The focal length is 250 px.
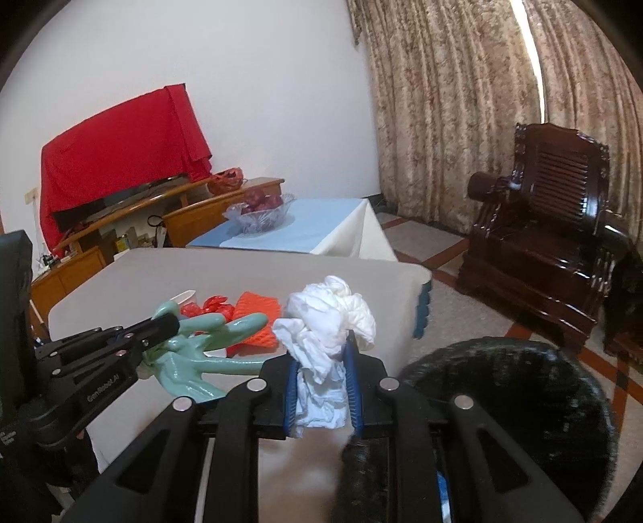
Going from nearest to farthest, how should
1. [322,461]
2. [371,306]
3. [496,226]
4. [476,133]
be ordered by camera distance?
1. [322,461]
2. [371,306]
3. [496,226]
4. [476,133]

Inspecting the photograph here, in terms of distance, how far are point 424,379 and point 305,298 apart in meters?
0.216

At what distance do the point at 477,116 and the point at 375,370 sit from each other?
208.4 centimetres

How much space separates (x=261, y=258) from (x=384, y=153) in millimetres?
2223

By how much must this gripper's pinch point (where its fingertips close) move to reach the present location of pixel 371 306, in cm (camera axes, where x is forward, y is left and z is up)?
(28.4, -8.3, -1.7)

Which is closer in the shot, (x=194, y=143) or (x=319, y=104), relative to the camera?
(x=194, y=143)

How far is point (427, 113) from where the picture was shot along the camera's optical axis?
165.5 centimetres

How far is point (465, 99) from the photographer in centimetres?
129.7

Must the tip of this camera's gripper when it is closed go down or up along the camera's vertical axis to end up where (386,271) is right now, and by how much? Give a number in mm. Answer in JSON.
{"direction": "up", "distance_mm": 44}

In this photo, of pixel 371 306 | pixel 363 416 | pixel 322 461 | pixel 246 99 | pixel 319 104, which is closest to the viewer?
pixel 363 416

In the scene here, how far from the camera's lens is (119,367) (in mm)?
89

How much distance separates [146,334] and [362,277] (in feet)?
1.368

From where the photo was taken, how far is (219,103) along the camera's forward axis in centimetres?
143.5

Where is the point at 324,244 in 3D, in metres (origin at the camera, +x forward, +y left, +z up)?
(0.686, -0.009, 0.084)

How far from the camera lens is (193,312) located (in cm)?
34.3

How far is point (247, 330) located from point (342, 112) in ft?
8.205

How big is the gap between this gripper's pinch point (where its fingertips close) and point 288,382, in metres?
0.050

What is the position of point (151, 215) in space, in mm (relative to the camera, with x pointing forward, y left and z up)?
(1458, 1246, 435)

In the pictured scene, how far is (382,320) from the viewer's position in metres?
0.378

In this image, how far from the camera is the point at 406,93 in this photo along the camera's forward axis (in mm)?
1688

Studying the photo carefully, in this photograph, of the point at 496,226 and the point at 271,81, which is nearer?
the point at 496,226

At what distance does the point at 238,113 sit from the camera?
5.105ft

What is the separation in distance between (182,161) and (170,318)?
59.00 inches

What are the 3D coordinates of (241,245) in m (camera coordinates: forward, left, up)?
(0.753, 0.255, 0.094)

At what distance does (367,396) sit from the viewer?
0.072 m

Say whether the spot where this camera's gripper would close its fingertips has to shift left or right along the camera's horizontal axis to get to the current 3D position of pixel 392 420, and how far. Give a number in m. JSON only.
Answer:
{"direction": "right", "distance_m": 0.020}
